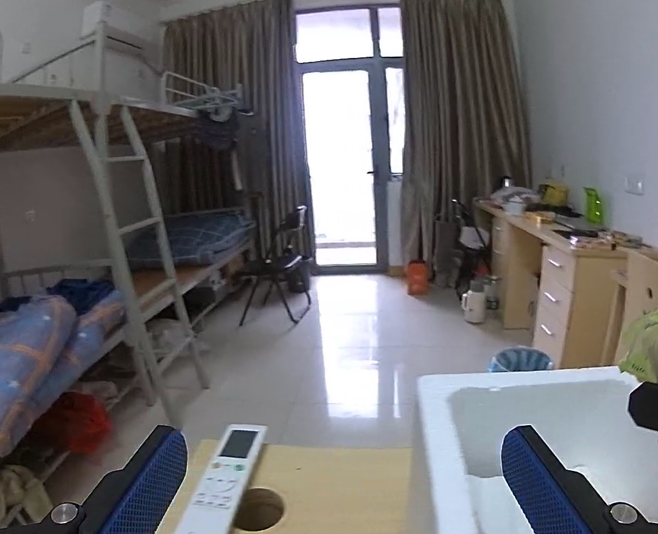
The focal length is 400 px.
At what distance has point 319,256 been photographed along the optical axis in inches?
150.22

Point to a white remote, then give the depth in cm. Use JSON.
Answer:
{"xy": [220, 491], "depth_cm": 32.6}

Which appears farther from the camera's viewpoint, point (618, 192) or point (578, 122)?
point (578, 122)

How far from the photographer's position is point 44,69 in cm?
193.9

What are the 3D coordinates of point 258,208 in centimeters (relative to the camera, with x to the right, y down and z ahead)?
(-63.7, -54.0, 356.2)

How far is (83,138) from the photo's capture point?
1.27 m

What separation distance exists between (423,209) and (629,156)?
1.89 meters

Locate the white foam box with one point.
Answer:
(476, 518)

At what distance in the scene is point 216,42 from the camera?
10.610 feet

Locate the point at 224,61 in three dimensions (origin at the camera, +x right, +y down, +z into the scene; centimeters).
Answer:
(-97.2, -194.1, 326.9)

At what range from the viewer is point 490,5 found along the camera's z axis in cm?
284.8

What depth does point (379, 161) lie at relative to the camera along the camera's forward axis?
351.9 cm

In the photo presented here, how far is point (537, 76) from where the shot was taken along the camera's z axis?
8.802 ft

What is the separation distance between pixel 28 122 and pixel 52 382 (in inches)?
47.13

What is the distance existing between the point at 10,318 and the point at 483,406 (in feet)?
4.90

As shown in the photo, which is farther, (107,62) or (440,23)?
(440,23)

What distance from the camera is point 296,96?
3.35 meters

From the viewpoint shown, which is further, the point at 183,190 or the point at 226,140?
the point at 183,190

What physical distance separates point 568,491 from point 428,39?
3697 millimetres
